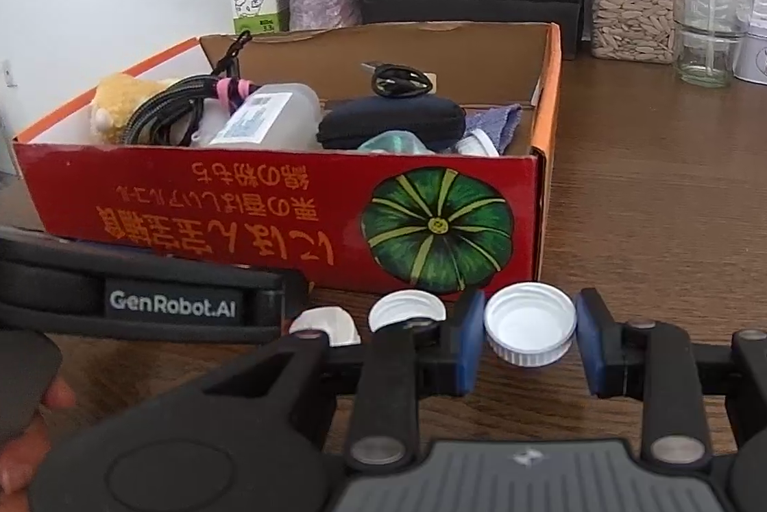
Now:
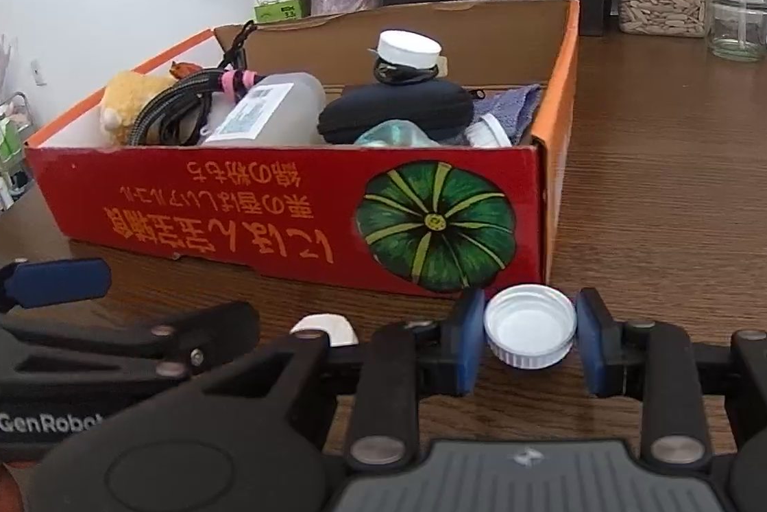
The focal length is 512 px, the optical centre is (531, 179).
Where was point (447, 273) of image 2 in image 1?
[446, 275]
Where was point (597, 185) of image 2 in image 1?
[576, 199]
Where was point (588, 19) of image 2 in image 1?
[565, 43]
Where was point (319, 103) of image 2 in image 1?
[317, 113]
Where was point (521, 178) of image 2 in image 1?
[521, 186]
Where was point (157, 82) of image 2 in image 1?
[149, 86]
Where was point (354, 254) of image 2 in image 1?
[354, 256]
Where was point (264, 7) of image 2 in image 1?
[243, 19]
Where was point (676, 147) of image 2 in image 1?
[649, 165]
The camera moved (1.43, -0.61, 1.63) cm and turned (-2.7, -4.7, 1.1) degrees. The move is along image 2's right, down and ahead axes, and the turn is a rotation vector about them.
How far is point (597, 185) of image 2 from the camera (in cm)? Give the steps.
Match in image 1: (576, 199)
Lens distortion: small
Corrected for the turn = (576, 199) rotated by (2.7, 4.7, -1.1) degrees = (619, 174)
Parallax in x = 619 - 597 = 22 px
Pixels from centre = 619 - 531 = 88 px
Depth = (focal length · move right - pixels from centre · move ahead) / parallax = (512 · 1.43 - 88 · 1.63) / 22 = (732.16 - 143.44) / 22 = 588.72 / 22 = 26.8 cm
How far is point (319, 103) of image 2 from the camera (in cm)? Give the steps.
Match in image 1: (317, 113)
Lens distortion: too large to triangulate
Depth by eye ≈ 25.0 cm
